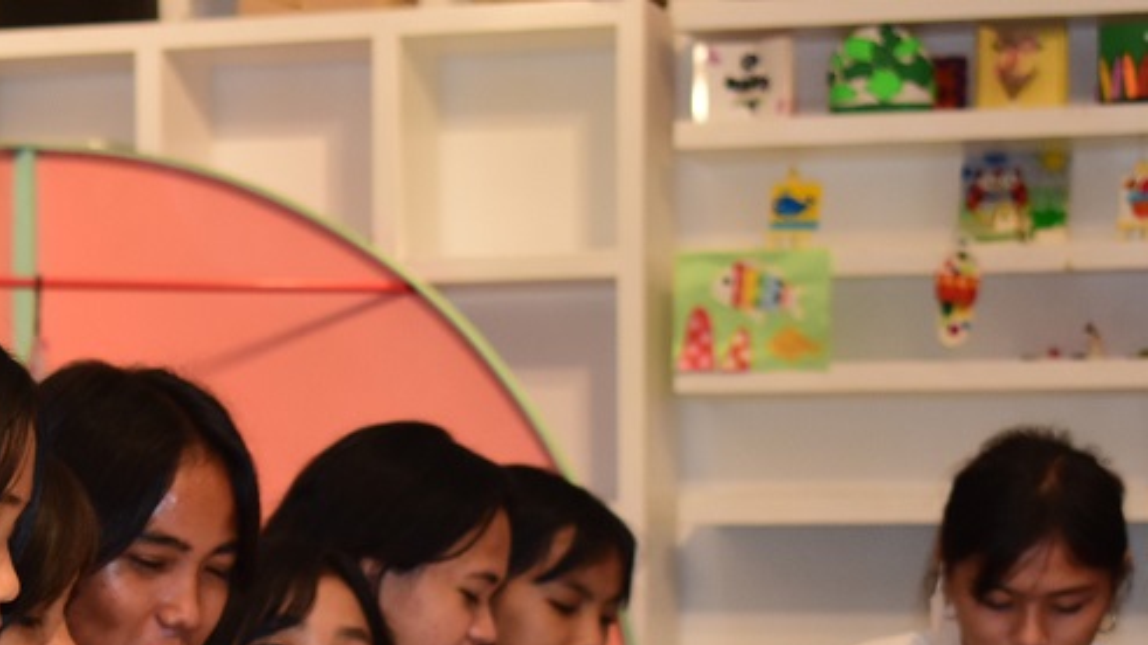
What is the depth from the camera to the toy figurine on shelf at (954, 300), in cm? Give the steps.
Opposite edges: (957, 241), (957, 346)
Physical size parallel to the image plane ~ 14.4 cm
Size in pixels = 346 - 241 = 105 px
Focal length ~ 4770 px
Depth = focal length * physical size / size in pixels = 4770 * 14.4 / 105 = 654.2 cm
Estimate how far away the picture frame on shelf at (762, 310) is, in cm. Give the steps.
Opposite edges: (672, 310), (832, 310)
Physical size parallel to the image plane ~ 22.0 cm
Size in pixels = 832 - 672 = 160 px
Depth = focal length * physical size / size in pixels = 4770 * 22.0 / 160 = 655.9 cm
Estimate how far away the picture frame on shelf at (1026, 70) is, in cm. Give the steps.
Opposite edges: (972, 65), (1069, 64)
Physical size parallel to the image plane ~ 13.0 cm
Size in pixels = sqrt((1069 - 972)**2 + (65 - 64)**2) = 97 px
Depth = focal length * physical size / size in pixels = 4770 * 13.0 / 97 = 639.3 cm
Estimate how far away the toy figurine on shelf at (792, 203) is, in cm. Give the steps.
Opposite edges: (795, 168), (795, 247)
Physical size parallel to the image plane ~ 11.0 cm
Size in pixels = 247 - 168 = 79 px
Depth = focal length * physical size / size in pixels = 4770 * 11.0 / 79 = 664.2 cm
